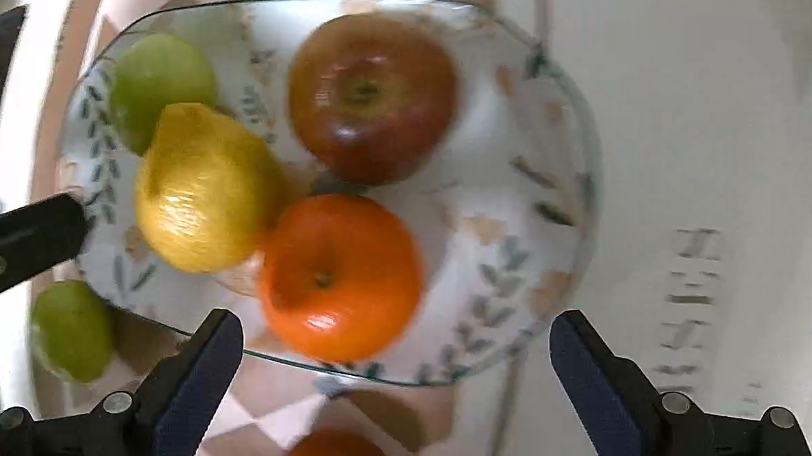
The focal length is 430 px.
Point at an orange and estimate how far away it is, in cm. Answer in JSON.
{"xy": [338, 274], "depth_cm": 13.4}
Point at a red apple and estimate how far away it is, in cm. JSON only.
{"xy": [373, 97], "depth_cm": 12.9}
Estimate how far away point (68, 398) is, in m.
0.218
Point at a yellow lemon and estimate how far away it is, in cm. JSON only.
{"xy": [205, 185], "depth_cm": 13.5}
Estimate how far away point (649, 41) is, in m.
0.175
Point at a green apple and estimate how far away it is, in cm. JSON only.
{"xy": [157, 82], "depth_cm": 15.2}
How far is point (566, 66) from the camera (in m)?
0.182
